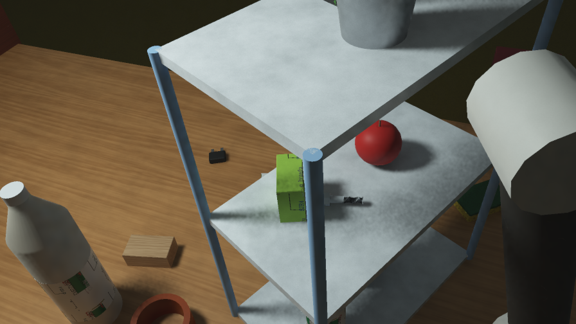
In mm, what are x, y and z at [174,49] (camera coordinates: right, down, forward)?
(-107, -106, 440)

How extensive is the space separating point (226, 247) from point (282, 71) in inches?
22.15

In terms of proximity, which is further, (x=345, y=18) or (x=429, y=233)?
(x=429, y=233)

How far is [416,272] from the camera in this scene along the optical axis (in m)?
0.812

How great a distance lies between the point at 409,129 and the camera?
0.708 meters

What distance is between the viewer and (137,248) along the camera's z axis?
86.6 cm

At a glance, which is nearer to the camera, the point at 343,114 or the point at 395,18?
the point at 343,114

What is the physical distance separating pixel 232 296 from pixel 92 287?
21.8cm

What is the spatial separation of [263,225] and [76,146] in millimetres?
746

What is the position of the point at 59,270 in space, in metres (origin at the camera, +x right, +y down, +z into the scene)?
(-0.327, 0.156, 0.667)

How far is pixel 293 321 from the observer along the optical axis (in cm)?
76.4

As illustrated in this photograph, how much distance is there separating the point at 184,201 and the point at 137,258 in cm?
17.0

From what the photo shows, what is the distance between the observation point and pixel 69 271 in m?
0.679

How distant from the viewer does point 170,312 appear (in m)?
0.803

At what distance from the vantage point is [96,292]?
740 millimetres

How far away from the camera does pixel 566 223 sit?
33.7 centimetres

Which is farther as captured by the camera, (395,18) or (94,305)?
(94,305)
